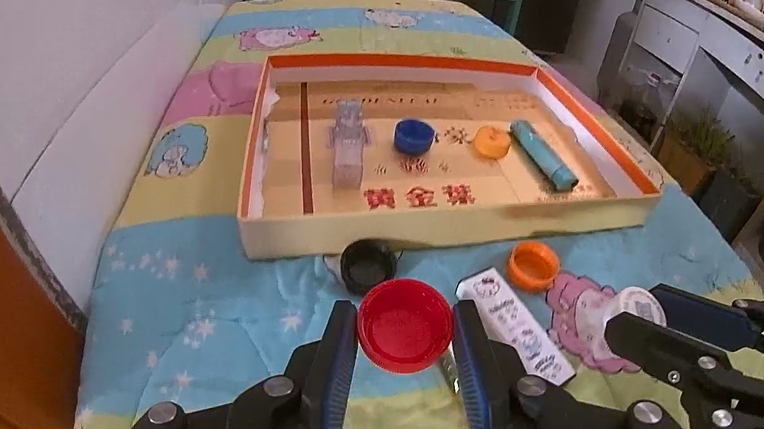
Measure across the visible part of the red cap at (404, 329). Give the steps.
Physical size ≈ 3.0 cm
Edge pixels: (404, 278), (404, 373)
Apparent size = 373 - 278 = 95 px
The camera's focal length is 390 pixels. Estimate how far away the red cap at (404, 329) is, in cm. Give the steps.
Distance from the camera = focal length × physical size / apparent size = 390 × 3.0 / 95 = 12.3 cm
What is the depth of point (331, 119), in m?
0.31
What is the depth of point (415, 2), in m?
0.71
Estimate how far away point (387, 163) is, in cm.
28.4
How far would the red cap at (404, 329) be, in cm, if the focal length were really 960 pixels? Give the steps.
Distance from the camera = focal length × physical size / apparent size = 960 × 3.0 / 95 = 30.3 cm
